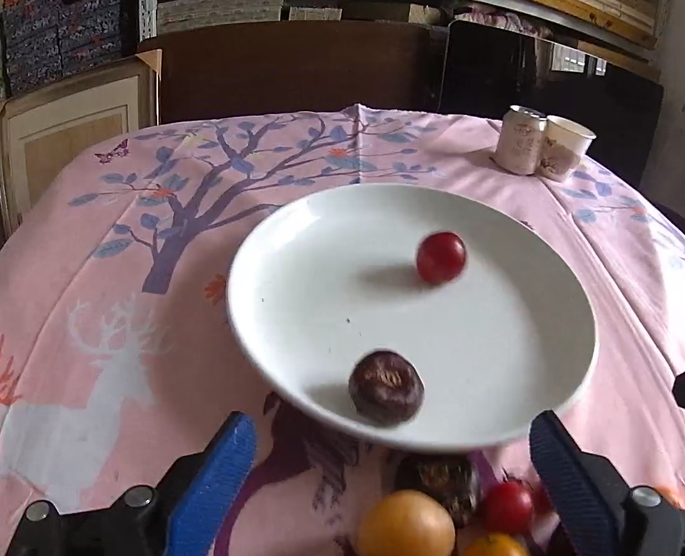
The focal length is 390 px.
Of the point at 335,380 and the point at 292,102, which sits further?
the point at 292,102

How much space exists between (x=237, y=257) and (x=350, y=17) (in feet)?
3.917

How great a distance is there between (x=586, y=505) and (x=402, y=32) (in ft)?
4.179

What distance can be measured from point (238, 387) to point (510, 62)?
1.246 metres

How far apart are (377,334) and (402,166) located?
29.1cm

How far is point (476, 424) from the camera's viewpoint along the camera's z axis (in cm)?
19.9

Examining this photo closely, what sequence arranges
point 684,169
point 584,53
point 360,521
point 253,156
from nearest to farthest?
point 360,521 → point 253,156 → point 584,53 → point 684,169

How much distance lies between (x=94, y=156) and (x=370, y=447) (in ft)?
1.954

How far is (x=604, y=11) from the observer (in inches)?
37.19

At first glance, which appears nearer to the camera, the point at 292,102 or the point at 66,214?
the point at 66,214

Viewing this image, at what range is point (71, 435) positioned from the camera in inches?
7.39

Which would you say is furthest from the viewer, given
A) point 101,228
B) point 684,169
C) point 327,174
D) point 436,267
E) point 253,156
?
point 684,169

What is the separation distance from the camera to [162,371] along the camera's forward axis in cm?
23.3

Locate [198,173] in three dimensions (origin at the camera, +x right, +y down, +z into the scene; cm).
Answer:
(-17.8, -12.8, 44.8)

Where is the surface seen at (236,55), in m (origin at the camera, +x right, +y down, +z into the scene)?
(-0.337, -0.673, 1.022)

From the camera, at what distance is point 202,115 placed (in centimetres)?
109.1

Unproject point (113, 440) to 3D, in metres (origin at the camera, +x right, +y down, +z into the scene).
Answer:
(-0.140, 0.091, 0.191)

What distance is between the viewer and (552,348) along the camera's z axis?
9.52 inches

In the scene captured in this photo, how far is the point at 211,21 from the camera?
98.1 cm

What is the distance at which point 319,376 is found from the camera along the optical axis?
0.742 feet

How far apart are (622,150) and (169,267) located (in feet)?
5.260

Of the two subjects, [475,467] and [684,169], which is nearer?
[475,467]

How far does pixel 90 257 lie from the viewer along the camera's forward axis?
31.8 centimetres
